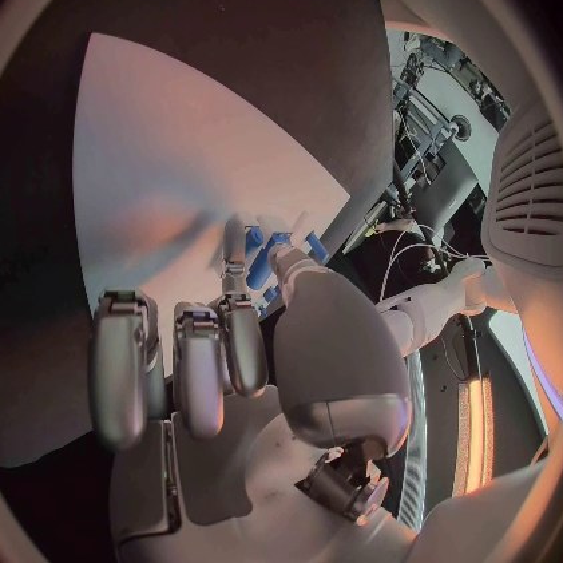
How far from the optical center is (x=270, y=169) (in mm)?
128

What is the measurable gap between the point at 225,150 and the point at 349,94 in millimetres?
126

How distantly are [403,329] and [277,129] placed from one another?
0.351 meters

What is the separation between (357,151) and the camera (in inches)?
8.51

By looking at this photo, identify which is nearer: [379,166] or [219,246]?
[219,246]

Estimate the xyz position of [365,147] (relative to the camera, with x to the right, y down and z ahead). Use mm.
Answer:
(129, -158, 227)

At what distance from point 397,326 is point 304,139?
32.0 cm

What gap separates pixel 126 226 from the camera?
0.234 feet

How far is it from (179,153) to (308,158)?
11.7 cm

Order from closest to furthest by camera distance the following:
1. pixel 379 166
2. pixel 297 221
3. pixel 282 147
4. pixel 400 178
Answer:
pixel 282 147 < pixel 297 221 < pixel 379 166 < pixel 400 178

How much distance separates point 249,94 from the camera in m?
0.075

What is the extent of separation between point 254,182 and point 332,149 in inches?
4.01

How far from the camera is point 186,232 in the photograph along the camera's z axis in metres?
0.110

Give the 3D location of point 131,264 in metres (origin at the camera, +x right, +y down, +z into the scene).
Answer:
(-0.094, -0.009, 0.088)

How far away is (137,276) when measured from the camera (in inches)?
3.82

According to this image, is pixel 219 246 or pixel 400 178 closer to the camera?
pixel 219 246

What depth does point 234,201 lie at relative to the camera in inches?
4.89

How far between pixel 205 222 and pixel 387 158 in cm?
41.3

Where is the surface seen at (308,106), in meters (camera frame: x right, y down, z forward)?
(0.022, -0.102, 0.108)

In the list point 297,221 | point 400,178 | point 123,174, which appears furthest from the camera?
point 400,178

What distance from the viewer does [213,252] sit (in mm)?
147

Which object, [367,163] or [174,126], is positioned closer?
[174,126]

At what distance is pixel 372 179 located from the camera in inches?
14.59
